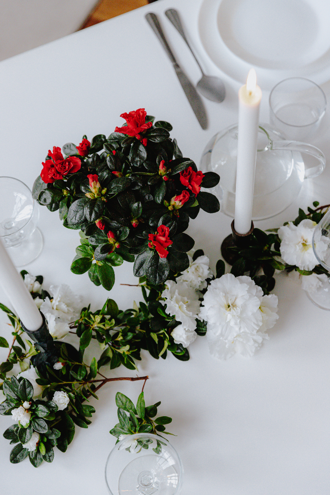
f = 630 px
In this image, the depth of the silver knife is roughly 101.8 centimetres.
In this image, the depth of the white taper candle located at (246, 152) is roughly 72.0 centimetres.
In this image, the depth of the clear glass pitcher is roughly 89.3 centimetres.
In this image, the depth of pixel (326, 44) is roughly 99.4 centimetres.
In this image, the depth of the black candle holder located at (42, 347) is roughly 80.4 centimetres.
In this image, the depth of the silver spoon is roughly 99.8 centimetres.
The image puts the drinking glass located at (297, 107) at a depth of 97.9 centimetres.
